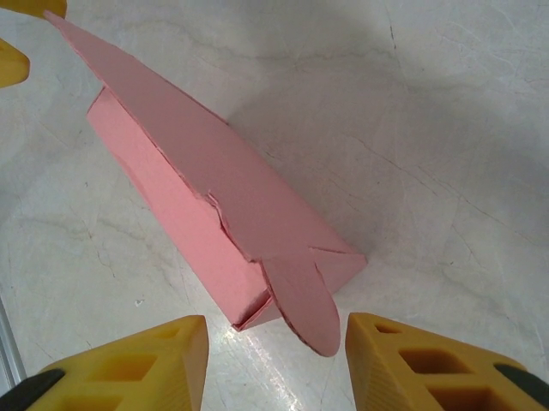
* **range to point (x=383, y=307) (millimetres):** 201
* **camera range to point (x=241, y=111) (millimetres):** 266
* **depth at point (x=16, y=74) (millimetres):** 153
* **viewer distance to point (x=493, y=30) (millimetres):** 196
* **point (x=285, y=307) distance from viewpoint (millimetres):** 87
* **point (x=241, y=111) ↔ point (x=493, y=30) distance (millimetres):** 172
